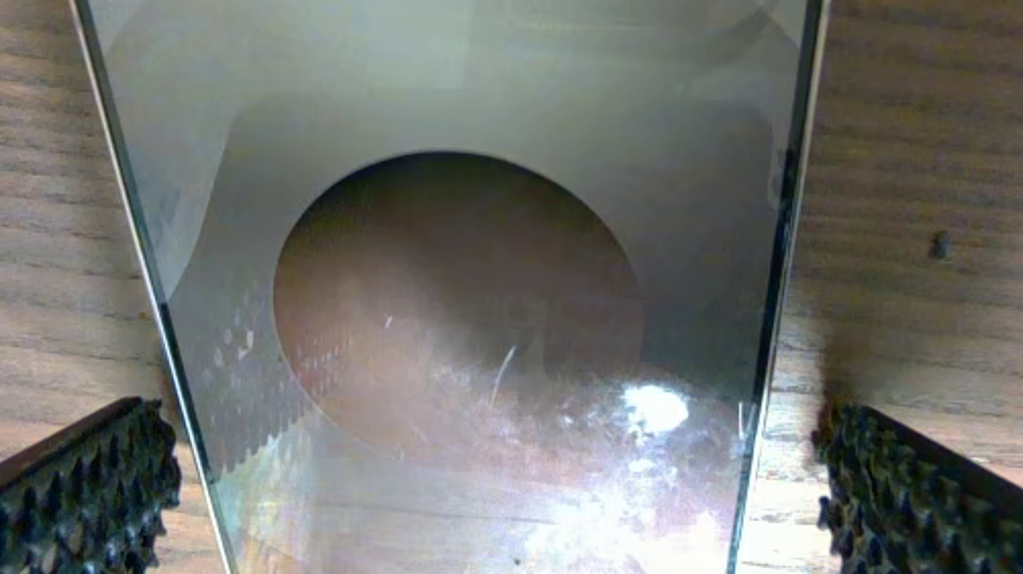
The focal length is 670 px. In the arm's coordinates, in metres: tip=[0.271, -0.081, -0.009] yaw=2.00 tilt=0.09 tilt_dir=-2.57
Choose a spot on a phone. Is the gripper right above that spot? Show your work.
Phone: pixel (454, 66)
Going straight down, the gripper lands at: (505, 442)
Gap right in the picture ≈ -0.005 m
Gap up in the picture ≈ 0.055 m
Picture right, in the arm's axes = (cos(yaw), sin(yaw)) = (cos(2.00), sin(2.00)) = (-0.416, 0.909)
Picture up, in the arm's axes = (-sin(yaw), cos(yaw)) = (-0.909, -0.416)
Move = gap right × picture right + gap up × picture up = -0.005 × (-0.416, 0.909) + 0.055 × (-0.909, -0.416) = (-0.048, -0.027) m
Target = tip + move = (0.271, -0.081) + (-0.048, -0.027) = (0.223, -0.108) m
Length of the move = √((-0.048)² + (-0.027)²) = 0.055 m
Lined up (within 0.02 m)? 0.055 ≥ 0.02, so no
